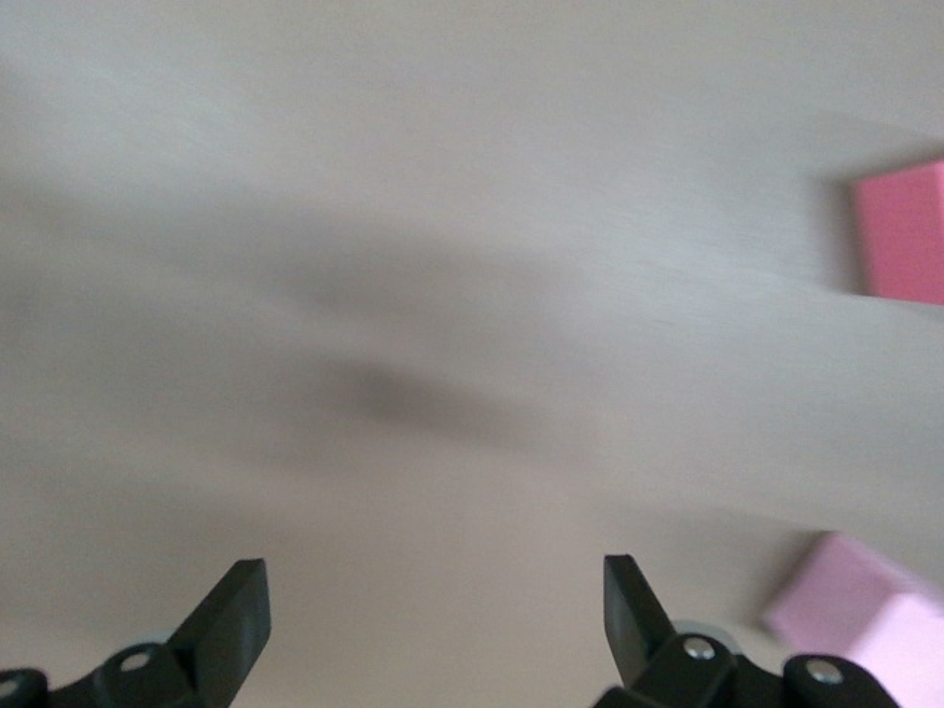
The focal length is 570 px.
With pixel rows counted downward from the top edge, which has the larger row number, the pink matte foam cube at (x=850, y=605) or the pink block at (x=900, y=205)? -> The pink matte foam cube.
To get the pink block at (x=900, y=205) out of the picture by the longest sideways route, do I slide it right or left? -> Left.
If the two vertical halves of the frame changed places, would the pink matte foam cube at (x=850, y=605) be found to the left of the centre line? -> Yes.
